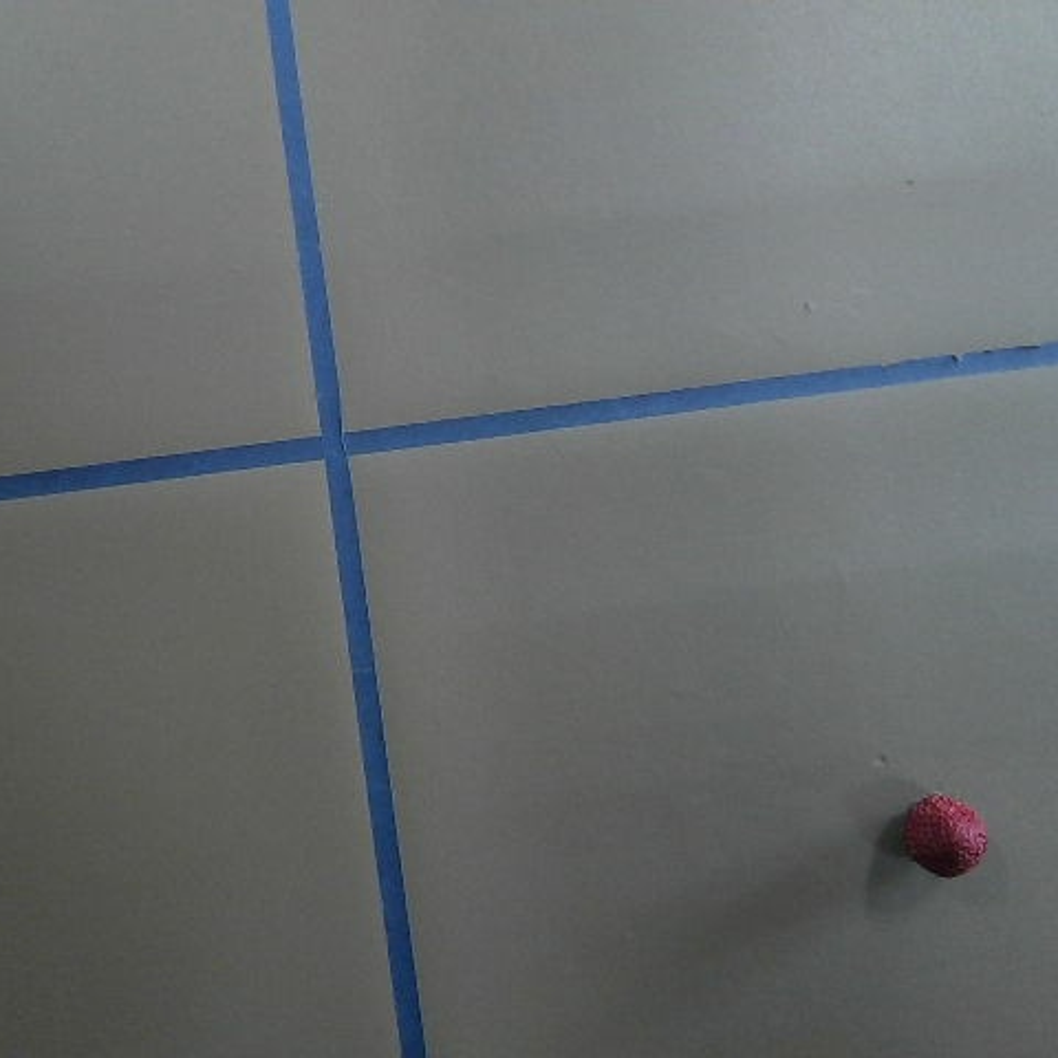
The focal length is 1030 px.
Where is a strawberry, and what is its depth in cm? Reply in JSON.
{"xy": [944, 834], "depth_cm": 39.0}
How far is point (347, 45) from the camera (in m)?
0.43
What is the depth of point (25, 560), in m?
0.41
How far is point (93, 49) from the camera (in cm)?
42.9
